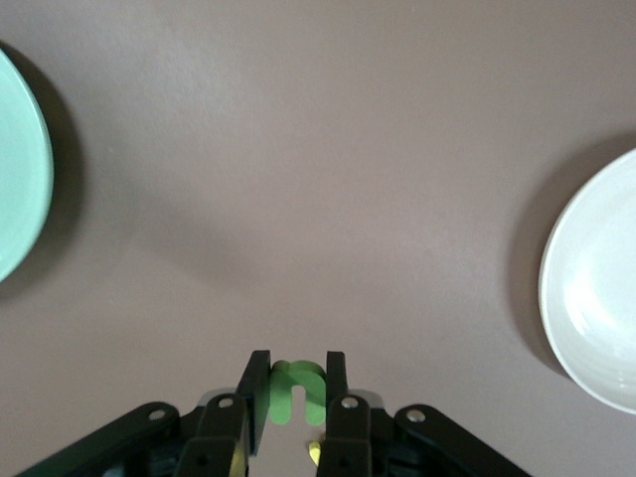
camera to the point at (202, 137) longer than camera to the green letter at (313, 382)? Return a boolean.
true
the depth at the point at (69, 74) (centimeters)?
approx. 25.7 centimeters
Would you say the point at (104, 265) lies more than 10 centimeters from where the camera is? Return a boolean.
true
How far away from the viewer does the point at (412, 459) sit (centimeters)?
approx. 10.4 centimeters
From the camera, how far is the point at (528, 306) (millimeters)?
approx. 288 millimeters
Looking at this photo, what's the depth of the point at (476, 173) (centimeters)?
approx. 27.3 centimeters
